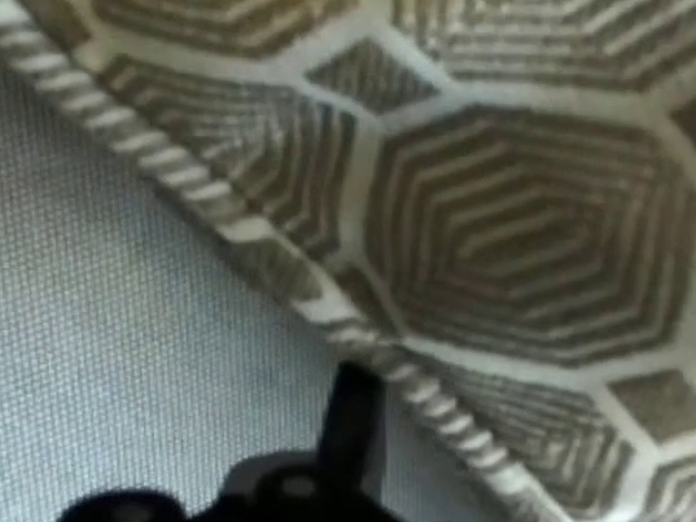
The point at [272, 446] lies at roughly 21 cm from the camera.
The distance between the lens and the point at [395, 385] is 14 cm.
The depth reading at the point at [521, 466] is 15 cm.
